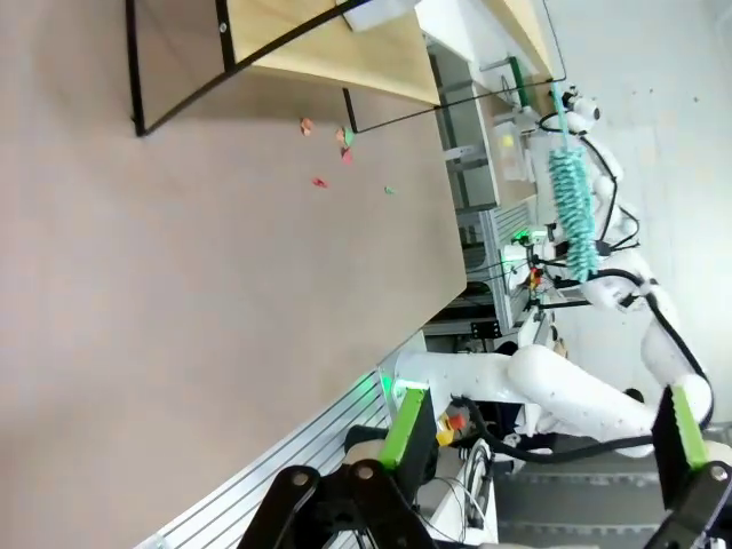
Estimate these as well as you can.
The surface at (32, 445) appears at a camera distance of 10 in.
